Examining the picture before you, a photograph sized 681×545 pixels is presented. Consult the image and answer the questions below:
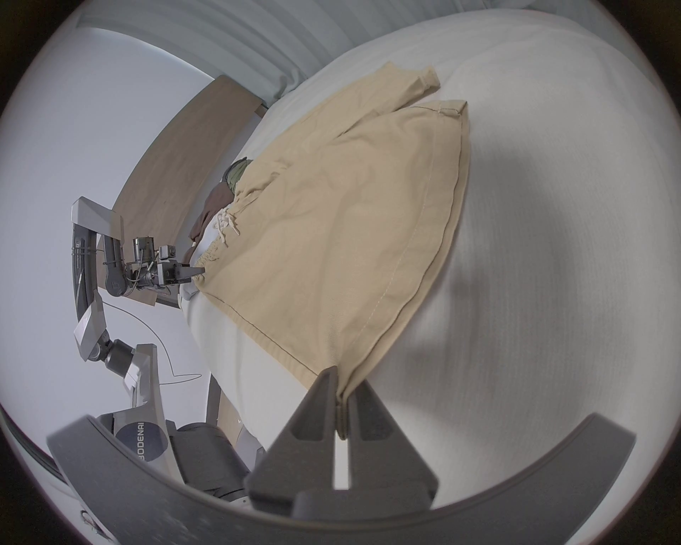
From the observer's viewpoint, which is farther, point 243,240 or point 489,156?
point 243,240

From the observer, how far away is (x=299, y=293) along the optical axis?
167 mm

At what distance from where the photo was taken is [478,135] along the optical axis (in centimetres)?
10.1

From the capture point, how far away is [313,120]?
29.1cm

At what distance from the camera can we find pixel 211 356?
0.28 metres

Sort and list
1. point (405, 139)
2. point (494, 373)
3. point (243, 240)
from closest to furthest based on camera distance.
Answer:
point (494, 373) → point (405, 139) → point (243, 240)

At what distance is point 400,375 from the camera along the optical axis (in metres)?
0.10

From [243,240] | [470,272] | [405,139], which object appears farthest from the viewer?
[243,240]

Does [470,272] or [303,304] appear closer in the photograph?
[470,272]

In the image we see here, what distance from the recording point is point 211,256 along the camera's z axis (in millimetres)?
379

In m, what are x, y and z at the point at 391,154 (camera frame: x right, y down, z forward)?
(0.044, -0.100, 0.136)

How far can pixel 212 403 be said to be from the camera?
0.93 meters

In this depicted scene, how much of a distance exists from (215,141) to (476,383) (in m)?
1.41

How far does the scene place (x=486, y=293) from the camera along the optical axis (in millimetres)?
84

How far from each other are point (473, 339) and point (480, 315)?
0.01 meters

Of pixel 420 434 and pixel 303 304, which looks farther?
pixel 303 304

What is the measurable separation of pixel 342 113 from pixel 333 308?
0.30 meters

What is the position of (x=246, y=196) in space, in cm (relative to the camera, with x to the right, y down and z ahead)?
(-19.2, -15.8, 33.5)

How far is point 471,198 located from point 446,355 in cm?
9.9

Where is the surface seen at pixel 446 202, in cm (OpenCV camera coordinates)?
(6.8, -4.5, 10.3)

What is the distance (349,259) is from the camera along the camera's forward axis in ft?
0.44

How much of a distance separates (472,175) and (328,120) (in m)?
0.27

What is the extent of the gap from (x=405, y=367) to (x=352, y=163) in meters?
0.18
